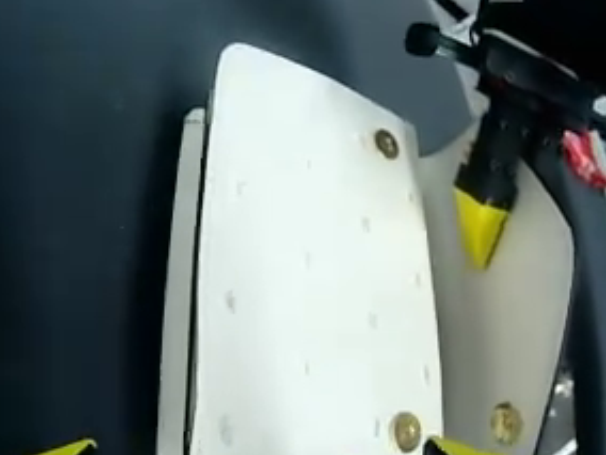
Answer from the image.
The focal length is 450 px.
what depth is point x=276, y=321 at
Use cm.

Approximately 16.3 cm.

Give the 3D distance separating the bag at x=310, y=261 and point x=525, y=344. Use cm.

Roughly 10.9 cm.

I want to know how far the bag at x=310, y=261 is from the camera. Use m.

It's roughly 0.183 m from the lens.

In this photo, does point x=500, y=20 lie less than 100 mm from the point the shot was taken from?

nope

